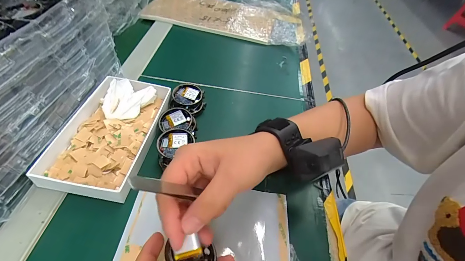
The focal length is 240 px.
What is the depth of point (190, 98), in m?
0.362
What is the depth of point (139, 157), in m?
0.299
